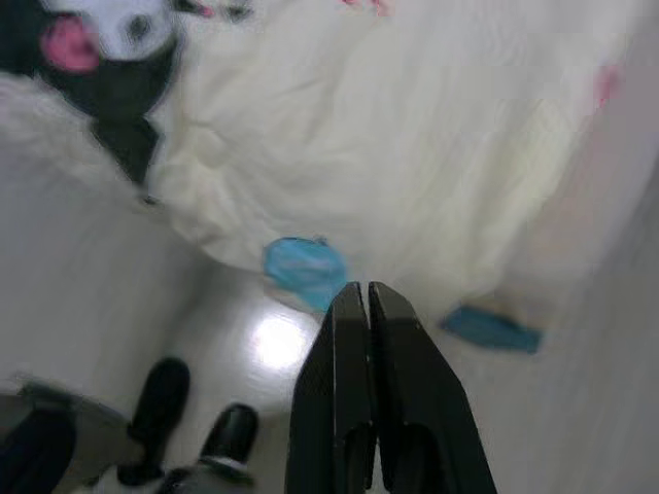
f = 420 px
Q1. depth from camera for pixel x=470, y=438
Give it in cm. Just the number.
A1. 6.5

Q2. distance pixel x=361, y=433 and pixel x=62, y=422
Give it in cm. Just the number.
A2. 43.2

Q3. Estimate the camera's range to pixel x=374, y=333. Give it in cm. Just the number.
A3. 9.1

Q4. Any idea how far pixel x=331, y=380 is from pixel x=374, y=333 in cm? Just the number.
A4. 2.1

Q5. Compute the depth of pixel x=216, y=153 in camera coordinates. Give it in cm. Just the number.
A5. 34.3

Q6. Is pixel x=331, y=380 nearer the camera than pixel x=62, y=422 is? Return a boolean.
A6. true

